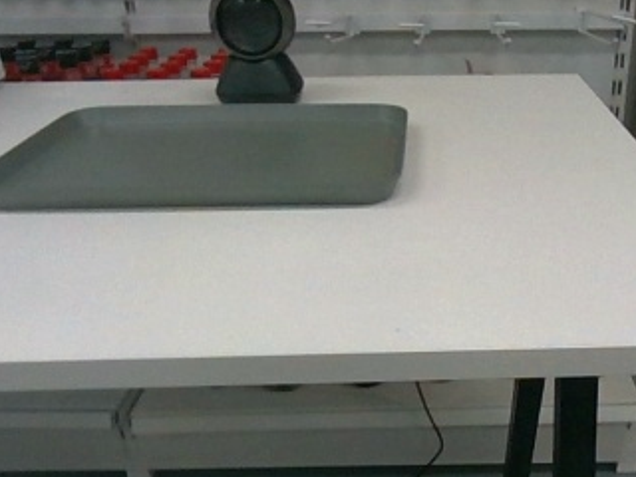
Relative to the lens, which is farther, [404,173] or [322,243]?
[404,173]

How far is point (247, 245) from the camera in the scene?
59.3cm

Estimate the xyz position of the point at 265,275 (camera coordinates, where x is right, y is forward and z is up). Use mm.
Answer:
(-34, 543, -25)

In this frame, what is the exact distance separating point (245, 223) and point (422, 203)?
0.142 meters

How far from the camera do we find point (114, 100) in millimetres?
1028

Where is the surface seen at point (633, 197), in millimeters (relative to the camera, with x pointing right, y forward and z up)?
(259, 636, 36)

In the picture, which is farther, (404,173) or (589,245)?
(404,173)

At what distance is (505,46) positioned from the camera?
1490 millimetres

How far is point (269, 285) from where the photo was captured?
530 millimetres

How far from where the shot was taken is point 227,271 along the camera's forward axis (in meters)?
0.554

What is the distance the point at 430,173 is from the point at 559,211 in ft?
0.450

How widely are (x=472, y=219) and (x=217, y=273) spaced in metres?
0.199

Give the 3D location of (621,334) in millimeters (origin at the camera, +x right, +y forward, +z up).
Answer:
(173, 436, -54)

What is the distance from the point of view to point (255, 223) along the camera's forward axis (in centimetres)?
63.1

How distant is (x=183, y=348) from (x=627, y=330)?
0.254 m

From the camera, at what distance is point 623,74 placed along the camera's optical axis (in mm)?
1484

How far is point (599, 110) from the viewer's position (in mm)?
885

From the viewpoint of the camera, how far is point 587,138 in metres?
0.792

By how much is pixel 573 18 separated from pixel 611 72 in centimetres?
12.8

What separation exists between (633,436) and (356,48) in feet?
2.863
